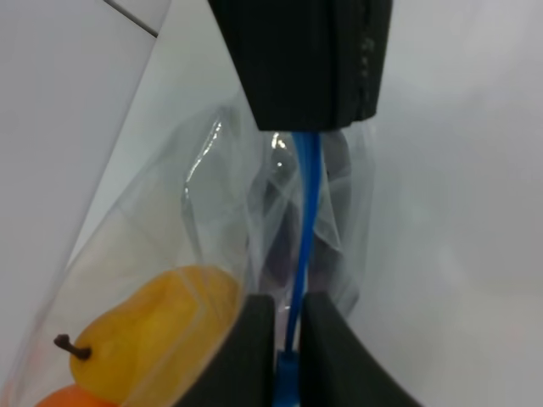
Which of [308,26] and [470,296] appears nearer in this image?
[308,26]

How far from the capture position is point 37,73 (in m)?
0.360

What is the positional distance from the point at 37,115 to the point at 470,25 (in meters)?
0.286

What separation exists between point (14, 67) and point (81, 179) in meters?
0.092

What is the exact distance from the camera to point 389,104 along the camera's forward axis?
25.7 cm

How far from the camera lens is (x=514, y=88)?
219mm

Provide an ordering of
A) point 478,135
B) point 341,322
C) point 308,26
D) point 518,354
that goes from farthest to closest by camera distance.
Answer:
point 478,135 → point 518,354 → point 341,322 → point 308,26

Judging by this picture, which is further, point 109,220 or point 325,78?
point 109,220

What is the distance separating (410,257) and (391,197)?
0.031 meters

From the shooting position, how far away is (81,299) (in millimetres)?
374

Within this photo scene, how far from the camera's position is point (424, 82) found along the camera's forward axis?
0.249 m

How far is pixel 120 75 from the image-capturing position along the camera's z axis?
407mm

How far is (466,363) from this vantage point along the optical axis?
18.7 centimetres

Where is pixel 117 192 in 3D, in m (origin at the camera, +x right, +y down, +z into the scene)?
(-0.120, -0.011, 0.390)

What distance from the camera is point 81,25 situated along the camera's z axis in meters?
0.376

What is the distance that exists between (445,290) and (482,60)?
4.20 inches

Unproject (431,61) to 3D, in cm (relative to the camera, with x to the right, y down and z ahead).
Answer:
(7.5, -7.1, 25.2)
